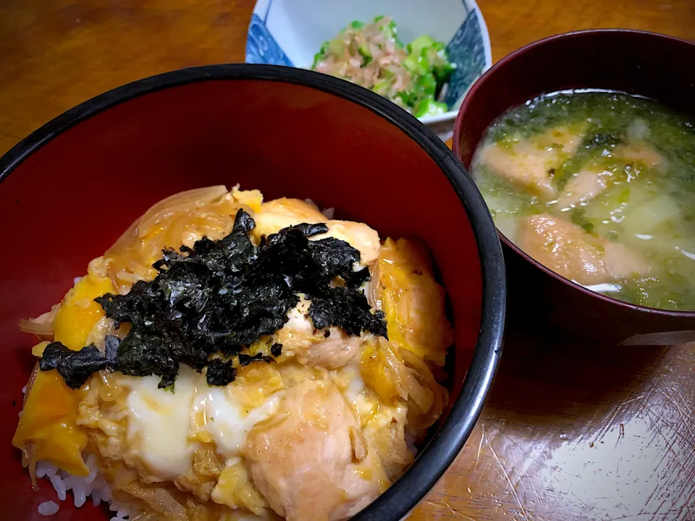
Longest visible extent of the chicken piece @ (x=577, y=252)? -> around 4.8 centimeters
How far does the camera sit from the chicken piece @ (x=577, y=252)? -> Roughly 26.2 centimeters from the viewpoint.
